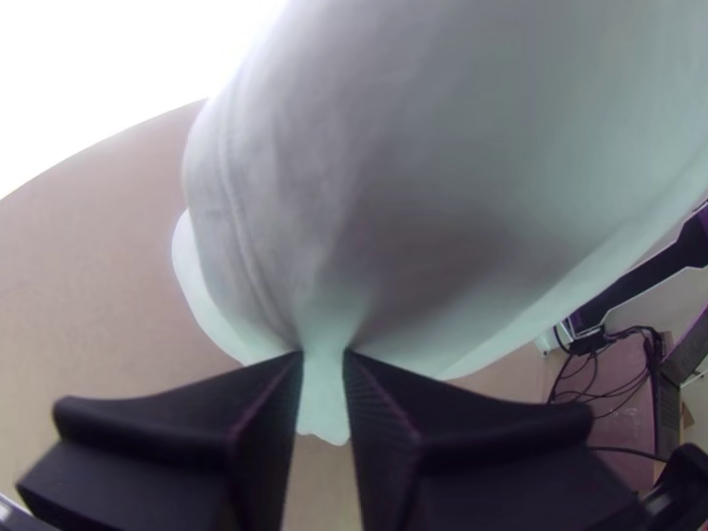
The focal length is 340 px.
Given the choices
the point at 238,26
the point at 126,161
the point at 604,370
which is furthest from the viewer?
the point at 604,370

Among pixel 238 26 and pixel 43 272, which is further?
pixel 238 26

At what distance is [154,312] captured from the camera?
310 mm

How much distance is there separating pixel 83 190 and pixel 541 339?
0.731 metres

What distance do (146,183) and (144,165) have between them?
3.2cm

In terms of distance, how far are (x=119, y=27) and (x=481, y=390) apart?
0.854m

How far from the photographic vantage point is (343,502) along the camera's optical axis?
298mm

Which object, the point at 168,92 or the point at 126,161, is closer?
the point at 126,161

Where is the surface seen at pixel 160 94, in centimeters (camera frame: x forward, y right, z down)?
(44.5, -31.3, -28.9)

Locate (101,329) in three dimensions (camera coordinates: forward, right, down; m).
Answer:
(0.275, -0.259, 0.067)

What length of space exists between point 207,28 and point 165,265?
1.820 ft

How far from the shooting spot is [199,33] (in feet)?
1.767

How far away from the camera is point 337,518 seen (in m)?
0.288

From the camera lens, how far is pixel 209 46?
1.871ft

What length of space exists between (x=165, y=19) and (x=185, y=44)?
87 mm

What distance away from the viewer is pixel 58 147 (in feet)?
1.086

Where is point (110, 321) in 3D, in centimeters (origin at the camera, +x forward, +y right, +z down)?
(28.4, -25.2, 5.8)

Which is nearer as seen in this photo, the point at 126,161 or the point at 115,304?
the point at 115,304

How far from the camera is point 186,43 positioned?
0.536 meters

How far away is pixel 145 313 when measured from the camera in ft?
0.999

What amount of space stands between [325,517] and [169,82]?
684mm

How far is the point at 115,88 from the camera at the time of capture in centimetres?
41.7

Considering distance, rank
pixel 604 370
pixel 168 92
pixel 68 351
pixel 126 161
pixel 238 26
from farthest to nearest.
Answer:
pixel 604 370 → pixel 238 26 → pixel 168 92 → pixel 126 161 → pixel 68 351
